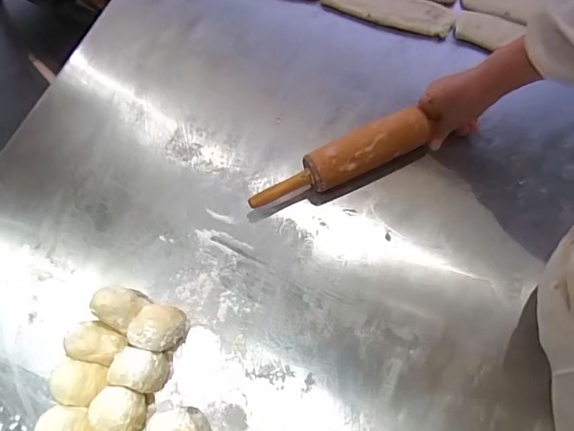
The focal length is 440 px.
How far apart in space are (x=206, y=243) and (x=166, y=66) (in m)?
0.32

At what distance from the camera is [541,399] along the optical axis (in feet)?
1.64

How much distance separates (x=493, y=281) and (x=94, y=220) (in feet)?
1.72

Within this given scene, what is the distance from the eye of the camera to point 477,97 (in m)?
0.51

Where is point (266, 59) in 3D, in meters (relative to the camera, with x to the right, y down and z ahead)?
(-0.032, -0.246, 0.691)

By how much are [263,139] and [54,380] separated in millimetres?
398

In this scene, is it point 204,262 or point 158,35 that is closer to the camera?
point 204,262

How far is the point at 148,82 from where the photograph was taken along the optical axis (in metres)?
0.69

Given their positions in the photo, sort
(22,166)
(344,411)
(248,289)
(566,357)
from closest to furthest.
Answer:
(566,357)
(344,411)
(248,289)
(22,166)

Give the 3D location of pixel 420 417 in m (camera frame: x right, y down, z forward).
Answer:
(0.151, 0.228, 0.494)

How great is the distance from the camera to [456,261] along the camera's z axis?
0.55 meters

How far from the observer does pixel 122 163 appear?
0.63 meters

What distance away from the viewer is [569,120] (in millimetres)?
616

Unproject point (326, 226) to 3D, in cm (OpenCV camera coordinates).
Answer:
(5.2, 1.5, 57.5)

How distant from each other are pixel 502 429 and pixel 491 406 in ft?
0.08

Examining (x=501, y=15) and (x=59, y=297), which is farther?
(x=501, y=15)

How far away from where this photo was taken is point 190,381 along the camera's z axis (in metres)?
0.51

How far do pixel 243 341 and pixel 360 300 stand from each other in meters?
0.15

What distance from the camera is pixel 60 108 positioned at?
2.227ft

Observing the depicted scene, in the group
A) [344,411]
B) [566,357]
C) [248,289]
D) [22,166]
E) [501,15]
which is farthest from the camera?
[501,15]

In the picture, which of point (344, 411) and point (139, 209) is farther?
point (139, 209)

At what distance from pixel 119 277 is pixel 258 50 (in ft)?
1.33

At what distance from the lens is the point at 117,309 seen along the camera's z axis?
49.4 cm
